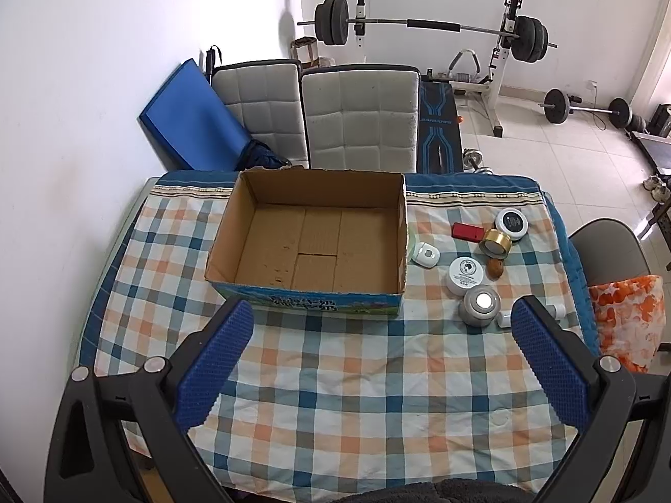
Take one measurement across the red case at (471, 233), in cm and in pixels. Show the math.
Physical span ≈ 7.0 cm
Endpoints: (451, 229), (483, 236)
Apparent span = √((483 - 451)² + (236 - 229)²) = 33 px
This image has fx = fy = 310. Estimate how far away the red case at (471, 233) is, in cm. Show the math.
Distance from the camera = focal length · physical span / apparent span = 310 · 7.0 / 33 = 65.8 cm
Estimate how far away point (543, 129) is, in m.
2.140
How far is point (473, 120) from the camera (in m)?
2.164
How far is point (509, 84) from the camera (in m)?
2.363
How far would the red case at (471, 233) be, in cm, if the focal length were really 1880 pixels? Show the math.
Distance from the camera = focal length · physical span / apparent span = 1880 · 7.0 / 33 = 398.8 cm
